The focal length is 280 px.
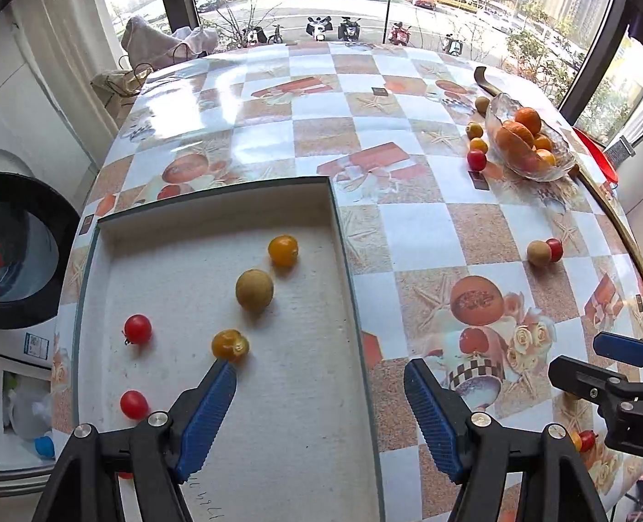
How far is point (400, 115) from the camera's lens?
29.7cm

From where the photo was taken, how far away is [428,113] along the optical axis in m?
0.303

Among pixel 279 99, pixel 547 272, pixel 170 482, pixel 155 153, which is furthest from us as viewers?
pixel 279 99

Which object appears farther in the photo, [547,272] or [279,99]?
[279,99]

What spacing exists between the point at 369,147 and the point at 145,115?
1.088ft

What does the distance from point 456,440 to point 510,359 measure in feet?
0.537

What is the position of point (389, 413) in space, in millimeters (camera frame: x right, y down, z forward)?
(45, 100, 163)

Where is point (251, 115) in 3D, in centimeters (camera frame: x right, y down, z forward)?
(-8.1, -17.3, 29.6)

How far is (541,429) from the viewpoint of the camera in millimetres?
147

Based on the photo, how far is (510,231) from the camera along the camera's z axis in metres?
0.228

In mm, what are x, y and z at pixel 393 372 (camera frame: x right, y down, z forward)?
(49, 74, 175)

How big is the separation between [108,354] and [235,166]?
8.15 inches

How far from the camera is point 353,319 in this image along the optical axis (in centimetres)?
16.3

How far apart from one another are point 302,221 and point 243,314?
0.284 ft

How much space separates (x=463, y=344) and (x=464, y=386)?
0.031 m

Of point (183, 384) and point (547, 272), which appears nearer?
point (183, 384)

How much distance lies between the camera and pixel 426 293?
0.200 metres

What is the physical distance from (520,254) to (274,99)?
1.069ft

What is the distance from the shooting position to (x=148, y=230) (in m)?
0.215

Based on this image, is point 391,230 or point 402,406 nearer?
point 402,406

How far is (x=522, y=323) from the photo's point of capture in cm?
18.8

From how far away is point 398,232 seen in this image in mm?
224

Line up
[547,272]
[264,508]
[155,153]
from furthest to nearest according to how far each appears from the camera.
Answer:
[155,153] → [547,272] → [264,508]
